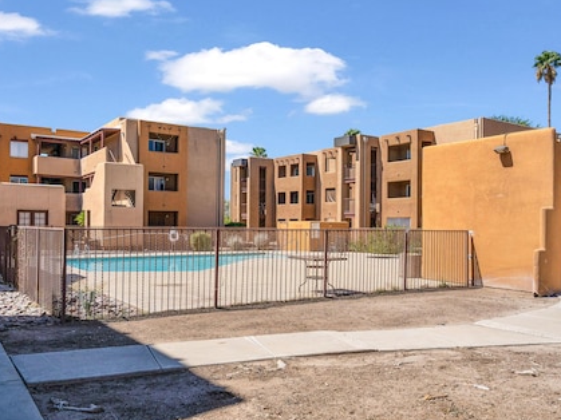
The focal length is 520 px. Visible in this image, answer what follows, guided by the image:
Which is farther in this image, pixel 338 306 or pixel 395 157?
pixel 395 157

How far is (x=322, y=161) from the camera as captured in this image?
56215 mm

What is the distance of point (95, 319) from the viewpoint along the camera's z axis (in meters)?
10.8

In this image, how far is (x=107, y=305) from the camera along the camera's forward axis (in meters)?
12.2

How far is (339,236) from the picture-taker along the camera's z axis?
89.9 feet

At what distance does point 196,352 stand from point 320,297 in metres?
6.71

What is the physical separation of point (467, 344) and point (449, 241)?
937 cm

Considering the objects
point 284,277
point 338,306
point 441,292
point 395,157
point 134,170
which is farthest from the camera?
point 395,157

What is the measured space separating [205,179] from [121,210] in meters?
9.29

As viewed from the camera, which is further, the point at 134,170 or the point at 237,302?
the point at 134,170

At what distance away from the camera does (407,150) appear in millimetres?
47152

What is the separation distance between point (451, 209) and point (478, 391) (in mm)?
13005

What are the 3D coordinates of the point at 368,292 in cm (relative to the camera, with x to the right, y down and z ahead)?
(265, 247, 1535)

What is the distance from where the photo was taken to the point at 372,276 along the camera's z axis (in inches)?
785

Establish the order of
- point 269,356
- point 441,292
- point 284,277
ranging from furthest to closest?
point 284,277
point 441,292
point 269,356

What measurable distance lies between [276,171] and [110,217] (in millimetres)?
29175

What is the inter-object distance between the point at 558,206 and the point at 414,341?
9491 millimetres

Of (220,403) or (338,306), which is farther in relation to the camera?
(338,306)

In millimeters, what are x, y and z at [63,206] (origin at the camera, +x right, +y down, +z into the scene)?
(-15673, -224, 37908)

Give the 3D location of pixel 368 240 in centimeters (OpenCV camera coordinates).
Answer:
(479, 164, 2780)

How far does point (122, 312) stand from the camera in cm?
1142

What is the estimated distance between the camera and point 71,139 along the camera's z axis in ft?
158

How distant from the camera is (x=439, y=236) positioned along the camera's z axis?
702 inches
